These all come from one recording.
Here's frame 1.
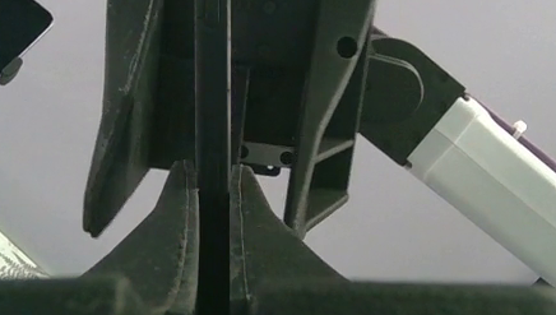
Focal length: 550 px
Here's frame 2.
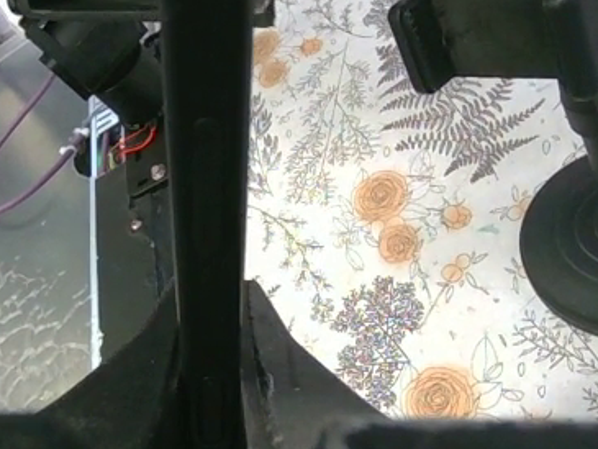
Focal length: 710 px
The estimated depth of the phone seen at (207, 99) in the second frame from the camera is 2.6 inches.
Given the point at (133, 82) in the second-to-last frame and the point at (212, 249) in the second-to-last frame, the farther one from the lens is the point at (133, 82) in the second-to-last frame.
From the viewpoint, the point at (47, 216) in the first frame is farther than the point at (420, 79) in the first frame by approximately 16.8 inches.
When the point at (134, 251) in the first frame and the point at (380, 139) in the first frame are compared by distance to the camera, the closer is the point at (134, 251) in the first frame.
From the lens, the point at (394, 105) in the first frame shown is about 11.6 inches away.
